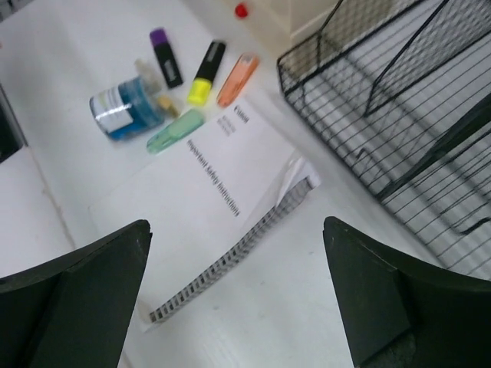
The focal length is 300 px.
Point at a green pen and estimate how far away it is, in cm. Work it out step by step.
Position in the image: (189, 120)
Endpoints: (148, 150), (201, 113)
Apparent size = √((201 - 148)² + (150 - 113)²) = 65 px
Physical size ≈ 8.6 cm
Depth = focal length · physical size / apparent size = 300 · 8.6 / 65 = 39.7 cm
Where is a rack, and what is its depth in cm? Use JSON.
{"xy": [415, 51], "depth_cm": 38.9}
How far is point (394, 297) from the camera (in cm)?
7.8
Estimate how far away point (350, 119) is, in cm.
37.6
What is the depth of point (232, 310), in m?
0.33
